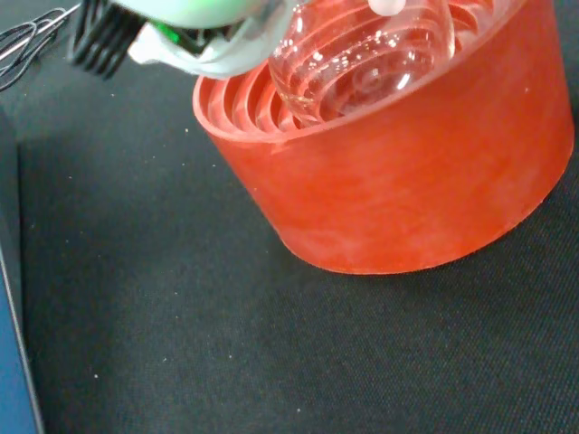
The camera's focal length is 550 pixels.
Q1. Locate a flask and estimate the distance from the camera (cm).
A1. (362, 54), 15 centimetres

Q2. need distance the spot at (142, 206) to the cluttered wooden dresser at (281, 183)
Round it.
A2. No cluttered wooden dresser in view, so I can't say.

Q3. Give me the range from the camera to the spot at (206, 192). Round it.
A3. 21 centimetres or so.

Q4. What distance is the spot at (33, 267) from the camera at? Round it.
A4. 23 centimetres, roughly.

Q5. Is the spot at (287, 274) nearer to the point the photo was taken from than the red ribbed stand at (398, 172)?
A5. Nope

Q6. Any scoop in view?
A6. Nope

